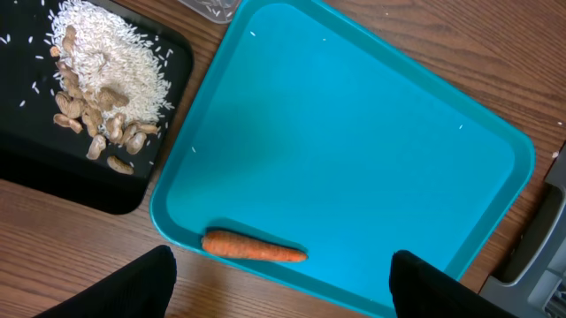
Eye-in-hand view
In camera coordinates, the orange carrot near column 226, row 244 has a depth of 32 cm.
The off-center distance of the orange carrot near column 226, row 244 from the gripper centerline is 6 cm to the left.
